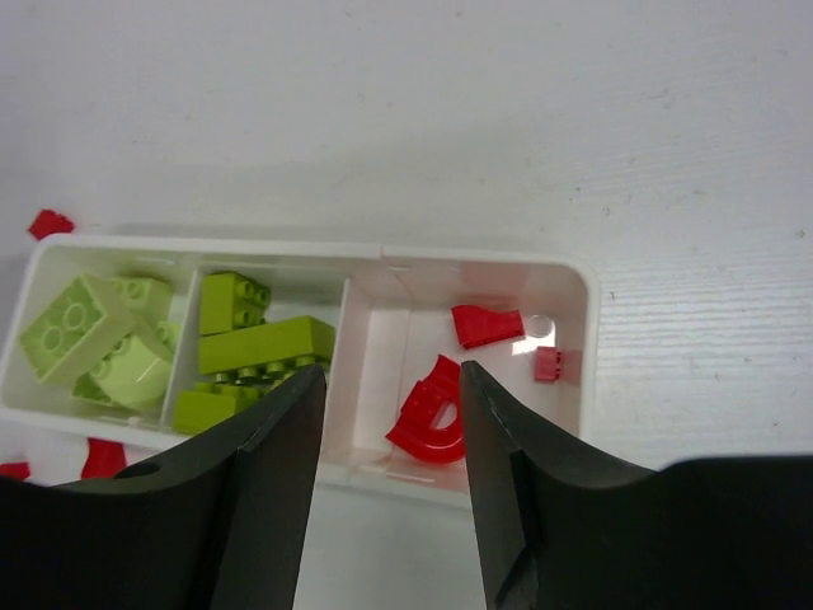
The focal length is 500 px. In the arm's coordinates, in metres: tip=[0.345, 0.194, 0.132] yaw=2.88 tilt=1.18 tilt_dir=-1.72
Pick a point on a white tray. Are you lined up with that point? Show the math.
White tray: pixel (388, 298)
Going straight down, the gripper lands at: (453, 405)
Gap right in the image ≈ -0.033 m
Gap up in the image ≈ 0.056 m
Image right, in the arm's axes = (cos(yaw), sin(yaw)) = (cos(2.88), sin(2.88)) = (-0.966, 0.259)
Image up, in the arm's axes = (-sin(yaw), cos(yaw)) = (-0.259, -0.966)
Move = gap right * image right + gap up * image up = -0.033 * (-0.966, 0.259) + 0.056 * (-0.259, -0.966) = (0.017, -0.063) m
Goal = tip + move = (0.345, 0.194) + (0.017, -0.063) = (0.362, 0.131) m
Length of the move = sqrt(0.017^2 + (-0.063)^2) = 0.065 m
Lined up (within 0.02 m)? 0.065 >= 0.02, so no
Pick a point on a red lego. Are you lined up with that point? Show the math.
Red lego: pixel (478, 324)
Going straight down, the gripper lands at: (453, 405)
Gap right in the image ≈ 0.014 m
Gap up in the image ≈ 0.037 m
Image right, in the arm's axes = (cos(yaw), sin(yaw)) = (cos(2.88), sin(2.88)) = (-0.966, 0.259)
Image up, in the arm's axes = (-sin(yaw), cos(yaw)) = (-0.259, -0.966)
Move = gap right * image right + gap up * image up = 0.014 * (-0.966, 0.259) + 0.037 * (-0.259, -0.966) = (-0.023, -0.032) m
Goal = tip + move = (0.345, 0.194) + (-0.023, -0.032) = (0.322, 0.162) m
Length of the move = sqrt((-0.023)^2 + (-0.032)^2) = 0.039 m
Lined up (within 0.02 m)? 0.039 >= 0.02, so no
